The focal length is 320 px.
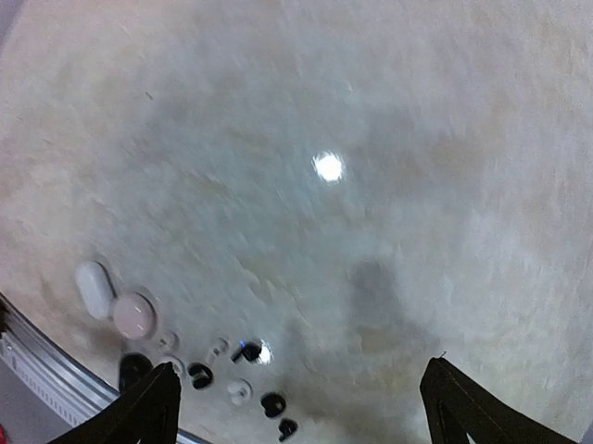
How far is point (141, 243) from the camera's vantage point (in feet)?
0.969

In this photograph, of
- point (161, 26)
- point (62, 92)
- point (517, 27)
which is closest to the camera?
point (517, 27)

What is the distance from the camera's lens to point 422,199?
0.254 metres

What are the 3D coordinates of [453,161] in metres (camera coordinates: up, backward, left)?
(0.052, -0.250, -0.136)

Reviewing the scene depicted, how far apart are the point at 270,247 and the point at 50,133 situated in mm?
341

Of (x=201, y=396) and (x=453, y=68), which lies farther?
(x=201, y=396)

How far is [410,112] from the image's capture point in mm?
255

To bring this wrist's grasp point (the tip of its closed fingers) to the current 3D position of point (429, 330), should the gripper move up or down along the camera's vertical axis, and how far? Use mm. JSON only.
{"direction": "down", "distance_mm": 45}

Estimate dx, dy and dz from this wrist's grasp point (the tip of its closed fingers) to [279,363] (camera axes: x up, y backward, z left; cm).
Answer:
(-7.9, -18.0, 1.8)

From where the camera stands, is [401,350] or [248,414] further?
[248,414]

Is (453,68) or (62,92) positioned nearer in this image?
(453,68)

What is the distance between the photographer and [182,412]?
0.290m

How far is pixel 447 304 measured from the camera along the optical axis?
0.821 feet

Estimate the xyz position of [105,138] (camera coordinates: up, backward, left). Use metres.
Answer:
(0.094, -0.305, 0.218)

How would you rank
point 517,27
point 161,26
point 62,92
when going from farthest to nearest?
point 62,92
point 161,26
point 517,27

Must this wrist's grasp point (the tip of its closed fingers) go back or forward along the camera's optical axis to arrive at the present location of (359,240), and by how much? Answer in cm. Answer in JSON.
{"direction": "forward", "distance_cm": 16.9}

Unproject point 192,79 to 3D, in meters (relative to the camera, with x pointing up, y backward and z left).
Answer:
(0.144, -0.287, 0.107)

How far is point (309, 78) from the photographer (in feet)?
0.882

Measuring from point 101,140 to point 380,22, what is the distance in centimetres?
32.4

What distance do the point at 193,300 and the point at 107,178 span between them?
0.165 m

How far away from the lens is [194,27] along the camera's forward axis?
288mm

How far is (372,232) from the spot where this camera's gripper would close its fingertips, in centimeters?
18.4

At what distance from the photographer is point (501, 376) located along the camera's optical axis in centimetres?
24.0

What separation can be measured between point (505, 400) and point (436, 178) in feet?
0.788

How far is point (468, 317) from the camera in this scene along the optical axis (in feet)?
0.810

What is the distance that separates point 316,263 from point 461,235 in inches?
5.11

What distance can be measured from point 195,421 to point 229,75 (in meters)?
0.366
